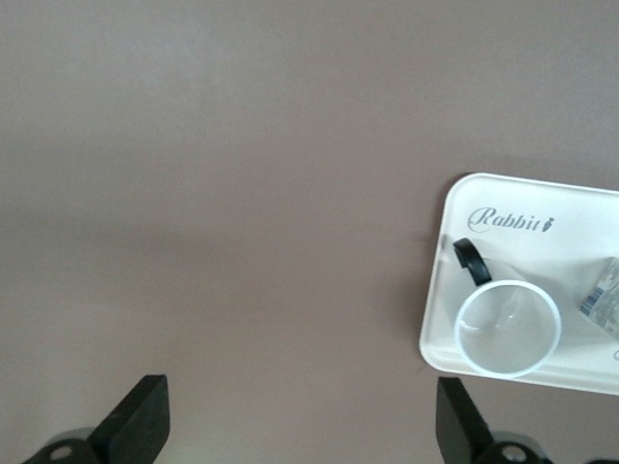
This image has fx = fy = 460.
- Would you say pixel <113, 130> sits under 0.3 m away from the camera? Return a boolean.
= false
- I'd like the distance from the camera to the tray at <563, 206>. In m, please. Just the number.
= 0.459
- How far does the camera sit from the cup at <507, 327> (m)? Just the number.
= 0.486
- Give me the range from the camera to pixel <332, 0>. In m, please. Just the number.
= 0.441
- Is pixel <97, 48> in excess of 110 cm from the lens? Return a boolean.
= false
